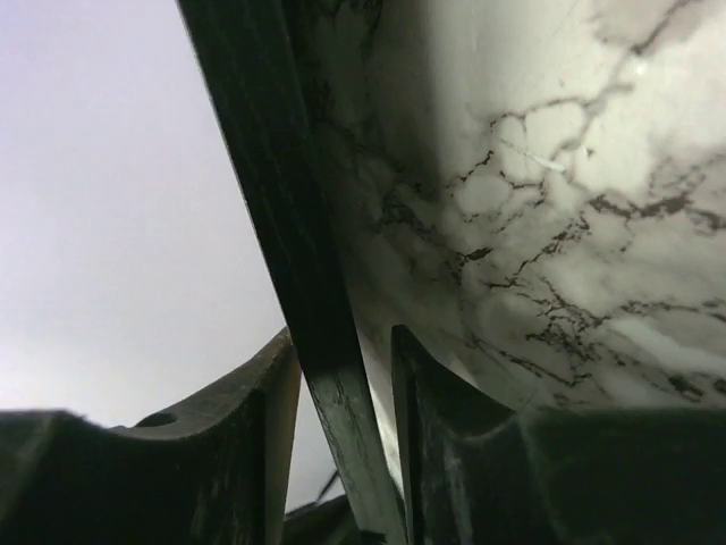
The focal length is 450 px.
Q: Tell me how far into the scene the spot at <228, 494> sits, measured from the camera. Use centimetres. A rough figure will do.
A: 7
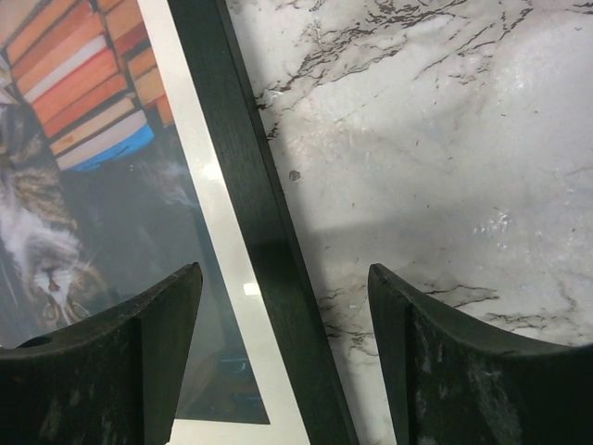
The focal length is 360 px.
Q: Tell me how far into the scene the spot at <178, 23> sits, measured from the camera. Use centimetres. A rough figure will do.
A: 17
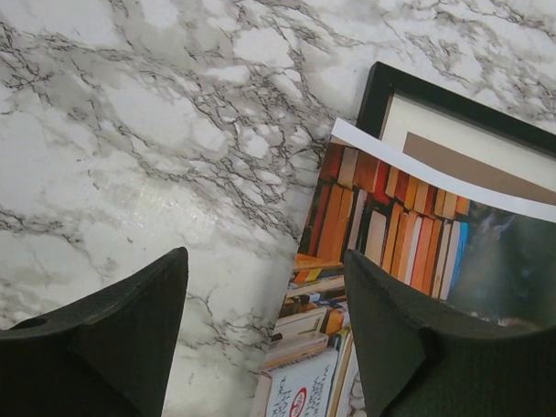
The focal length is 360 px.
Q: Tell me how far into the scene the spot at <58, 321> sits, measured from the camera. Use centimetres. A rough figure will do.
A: 8
